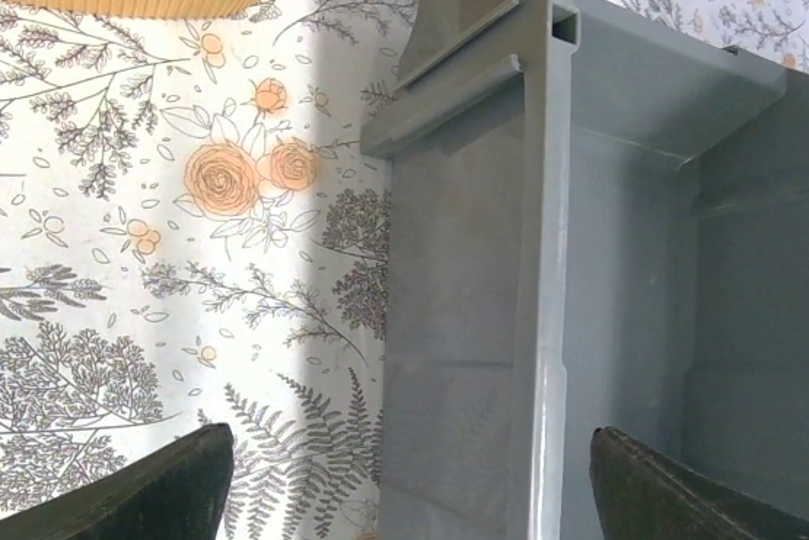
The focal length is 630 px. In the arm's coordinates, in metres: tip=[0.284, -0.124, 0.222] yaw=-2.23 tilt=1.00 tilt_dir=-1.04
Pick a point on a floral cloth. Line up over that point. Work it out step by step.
Floral cloth: pixel (94, 197)
Going straight down, the gripper lands at: (221, 399)
Offset right in the picture ~ -0.063 m
Offset up in the picture ~ 0.101 m
Picture right, in the arm's axes = (cos(yaw), sin(yaw)) = (cos(-2.23), sin(-2.23)) = (-0.612, -0.790)
Picture up, in the arm's axes = (-sin(yaw), cos(yaw)) = (0.790, -0.612)
Move = offset right * picture right + offset up * picture up = -0.063 * (-0.612, -0.790) + 0.101 * (0.790, -0.612) = (0.118, -0.012) m
Goal = tip + move = (0.284, -0.124) + (0.118, -0.012) = (0.402, -0.136) m
Length of the move = sqrt(0.118**2 + (-0.012)**2) = 0.119 m
Lined up before the move (within 0.02 m)? 0.119 >= 0.02, so no
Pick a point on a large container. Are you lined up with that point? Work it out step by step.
Large container: pixel (661, 193)
Going straight down, the gripper lands at: (221, 399)
Offset right in the picture ~ 0.338 m
Offset up in the picture ~ 0.157 m
Picture right, in the arm's axes = (cos(yaw), sin(yaw)) = (cos(-2.23), sin(-2.23)) = (-0.612, -0.790)
Picture up, in the arm's axes = (-sin(yaw), cos(yaw)) = (0.790, -0.612)
Move = offset right * picture right + offset up * picture up = 0.338 * (-0.612, -0.790) + 0.157 * (0.790, -0.612) = (-0.083, -0.363) m
Goal = tip + move = (0.284, -0.124) + (-0.083, -0.363) = (0.201, -0.487) m
Length of the move = sqrt((-0.083)**2 + (-0.363)**2) = 0.372 m
Lined up (within 0.02 m)? 0.372 >= 0.02, so no
